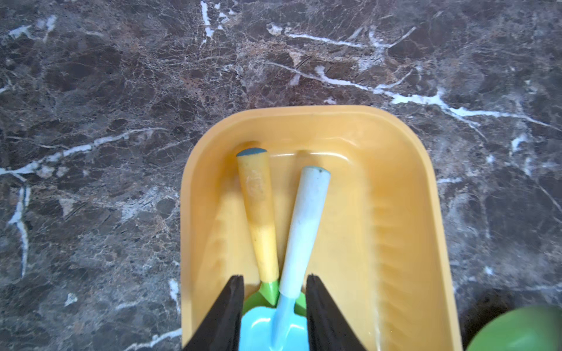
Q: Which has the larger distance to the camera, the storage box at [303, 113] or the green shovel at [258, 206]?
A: green shovel
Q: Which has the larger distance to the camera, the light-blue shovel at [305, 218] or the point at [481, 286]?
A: point at [481, 286]
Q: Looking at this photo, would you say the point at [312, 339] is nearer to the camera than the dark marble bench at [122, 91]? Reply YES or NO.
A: YES
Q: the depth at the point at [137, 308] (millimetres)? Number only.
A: 170
